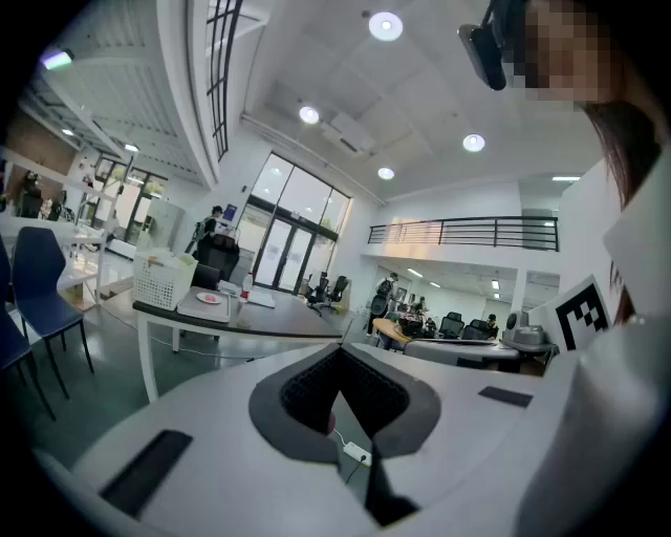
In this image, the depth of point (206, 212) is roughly 3.36 meters.
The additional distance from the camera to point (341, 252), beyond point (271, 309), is 4.66 meters.
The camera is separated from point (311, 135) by 4.24 meters.
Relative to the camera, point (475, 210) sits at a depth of 3.27 meters.
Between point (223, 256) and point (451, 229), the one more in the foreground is point (223, 256).
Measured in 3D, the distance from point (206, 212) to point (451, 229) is 6.64 meters.
